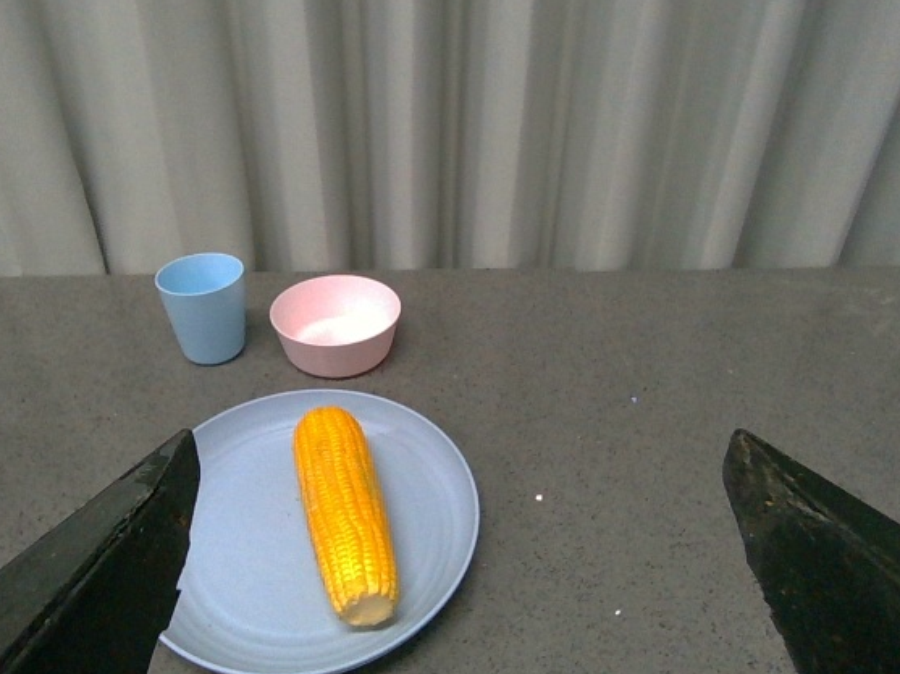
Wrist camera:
For the plate near (x=252, y=618) to come early in a sideways sweep across the picture, which side should the sweep start on, left or right? left
Would an arrow drawn from the gripper pointing toward the corn aim to the left or right? left
